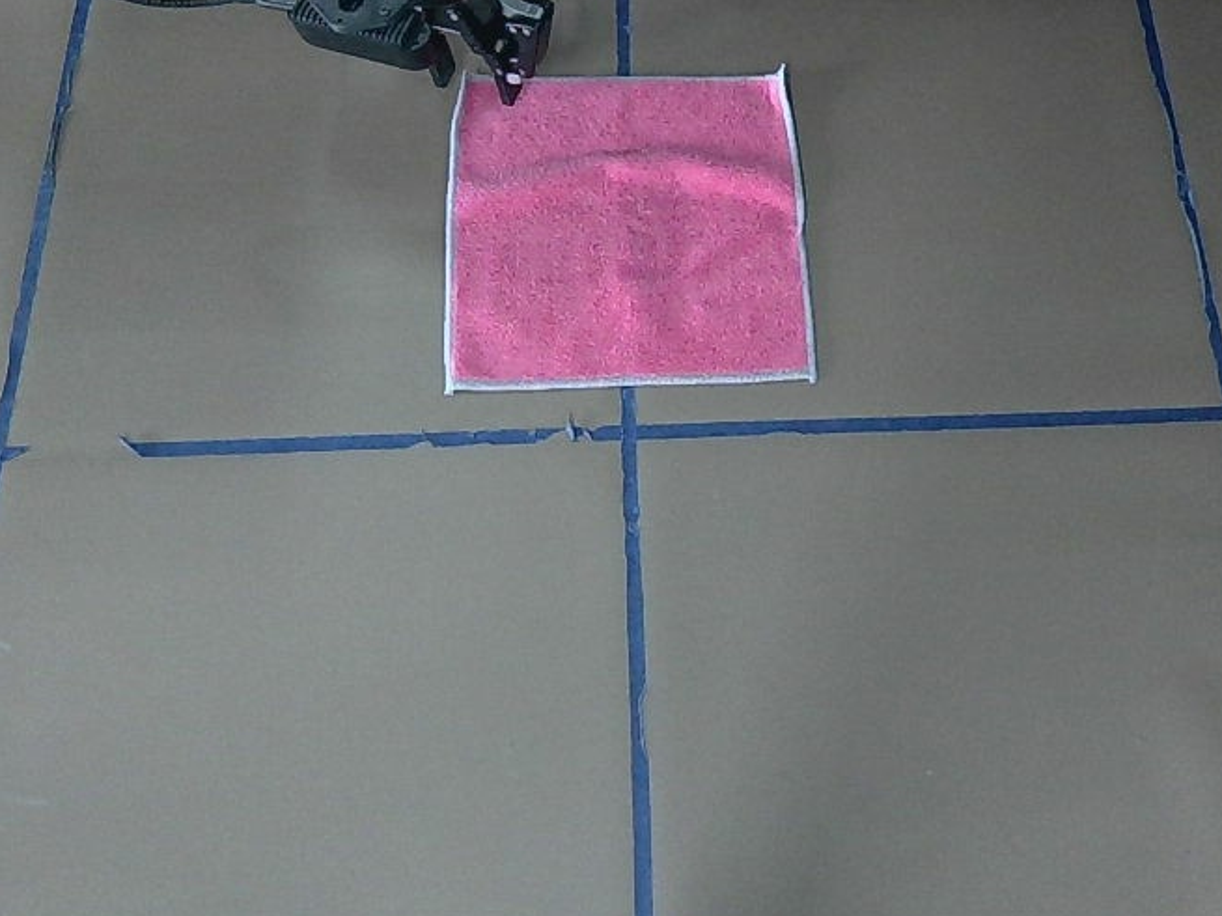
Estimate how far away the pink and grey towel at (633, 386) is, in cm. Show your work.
Opposite edges: (448, 394), (818, 379)
Real size ≈ 24.2 cm
Size in the image = √((818 - 448)² + (394 - 379)²) = 370 px
Focal length ≈ 1290 px
Depth = focal length · real size / size in the image = 1290 · 24.2 / 370 = 84.4 cm
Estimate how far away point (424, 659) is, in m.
0.773
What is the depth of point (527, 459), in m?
0.825
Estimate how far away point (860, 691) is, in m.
0.777
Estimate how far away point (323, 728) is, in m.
0.755
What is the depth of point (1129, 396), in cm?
85.7
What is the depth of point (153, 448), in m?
0.815
